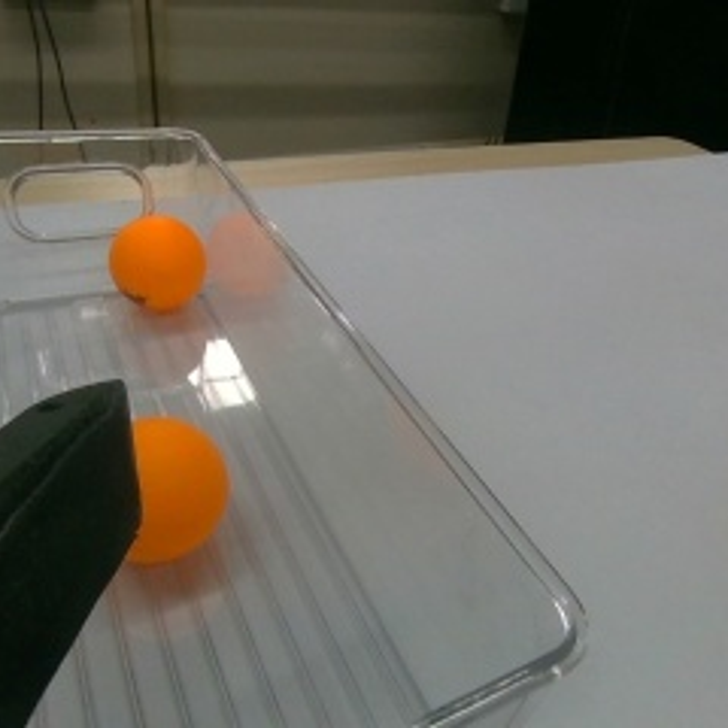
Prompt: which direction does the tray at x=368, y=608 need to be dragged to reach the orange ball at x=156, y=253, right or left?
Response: Left

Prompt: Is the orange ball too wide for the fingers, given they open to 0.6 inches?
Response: Yes

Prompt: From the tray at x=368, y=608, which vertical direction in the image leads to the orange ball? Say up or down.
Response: Up

